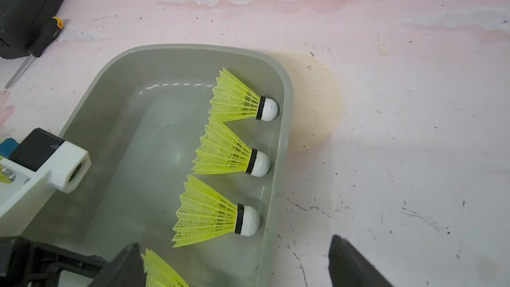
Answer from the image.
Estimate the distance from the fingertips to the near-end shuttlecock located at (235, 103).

Something like 0.195 meters.

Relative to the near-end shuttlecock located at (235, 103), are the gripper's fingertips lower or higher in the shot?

The gripper's fingertips are lower in the shot.

